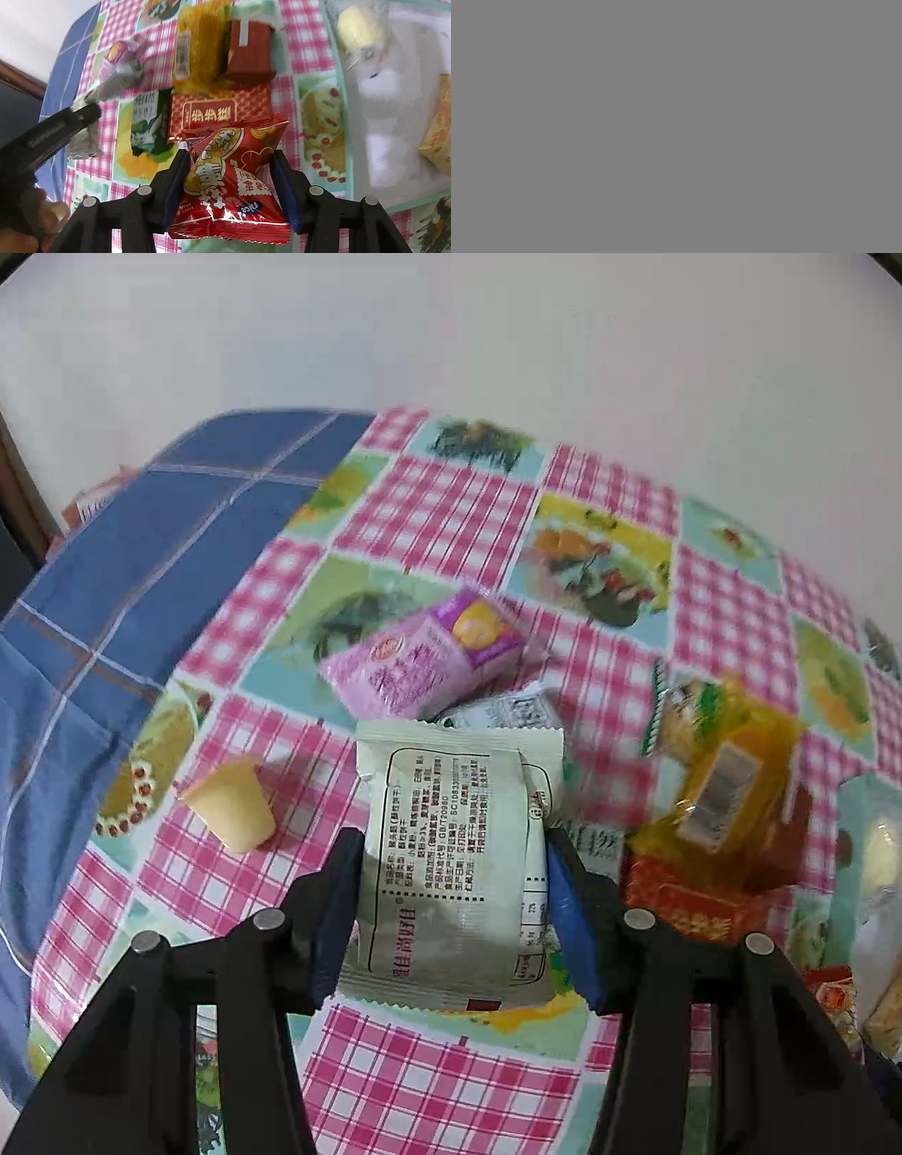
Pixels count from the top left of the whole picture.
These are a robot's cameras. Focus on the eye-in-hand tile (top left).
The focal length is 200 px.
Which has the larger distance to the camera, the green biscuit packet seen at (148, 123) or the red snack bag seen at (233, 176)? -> green biscuit packet
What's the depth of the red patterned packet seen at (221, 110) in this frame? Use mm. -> 194
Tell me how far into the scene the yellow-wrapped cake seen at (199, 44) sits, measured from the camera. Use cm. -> 18.2
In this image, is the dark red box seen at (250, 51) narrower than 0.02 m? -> nope
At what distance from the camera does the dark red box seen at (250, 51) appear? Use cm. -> 18.5
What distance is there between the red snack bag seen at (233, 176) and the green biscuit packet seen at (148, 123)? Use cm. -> 14.0
